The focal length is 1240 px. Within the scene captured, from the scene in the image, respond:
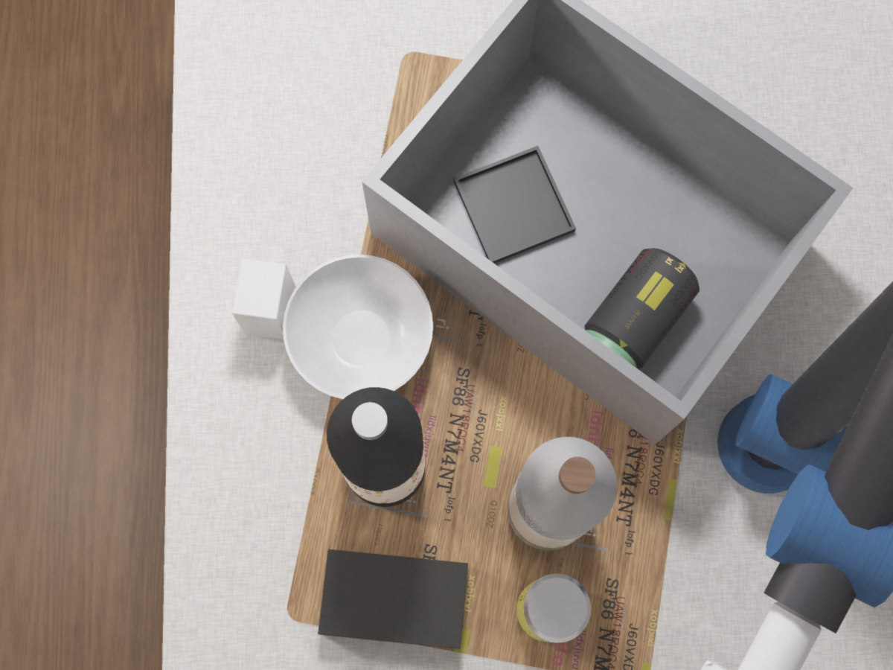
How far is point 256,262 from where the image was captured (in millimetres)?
1322

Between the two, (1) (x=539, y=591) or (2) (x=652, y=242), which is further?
(2) (x=652, y=242)

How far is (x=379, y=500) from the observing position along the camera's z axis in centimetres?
129.1

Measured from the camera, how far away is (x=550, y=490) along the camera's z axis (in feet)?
3.575

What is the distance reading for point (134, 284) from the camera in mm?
2076

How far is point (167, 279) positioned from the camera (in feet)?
6.818

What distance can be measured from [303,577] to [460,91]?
1.789 feet

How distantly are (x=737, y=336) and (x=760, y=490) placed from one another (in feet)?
0.680

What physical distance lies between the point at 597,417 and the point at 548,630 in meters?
0.270

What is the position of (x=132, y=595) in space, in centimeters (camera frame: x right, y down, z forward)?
(-49.5, 41.0, 195.8)

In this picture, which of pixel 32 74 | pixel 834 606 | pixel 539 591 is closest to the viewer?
pixel 834 606

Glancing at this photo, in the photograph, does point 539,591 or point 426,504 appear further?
point 426,504

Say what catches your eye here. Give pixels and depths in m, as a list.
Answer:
- bottle (378, 445): 1.091 m
- box (393, 598): 1.299 m

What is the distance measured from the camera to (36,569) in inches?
77.41

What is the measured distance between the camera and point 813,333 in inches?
55.32

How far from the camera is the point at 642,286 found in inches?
52.56

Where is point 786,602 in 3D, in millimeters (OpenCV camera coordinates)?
(263, 207, 961)

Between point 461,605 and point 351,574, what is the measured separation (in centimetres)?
11.9
